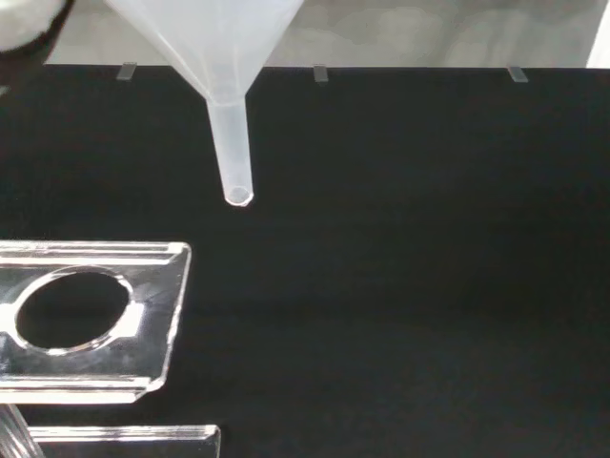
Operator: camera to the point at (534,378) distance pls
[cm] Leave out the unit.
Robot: 44.1
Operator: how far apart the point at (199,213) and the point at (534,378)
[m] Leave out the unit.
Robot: 0.330
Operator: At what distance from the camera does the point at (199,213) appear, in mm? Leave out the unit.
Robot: 570
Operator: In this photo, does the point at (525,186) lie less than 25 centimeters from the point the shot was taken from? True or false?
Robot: False.
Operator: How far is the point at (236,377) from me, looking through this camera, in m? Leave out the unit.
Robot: 0.433
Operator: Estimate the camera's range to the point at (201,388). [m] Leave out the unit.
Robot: 0.425
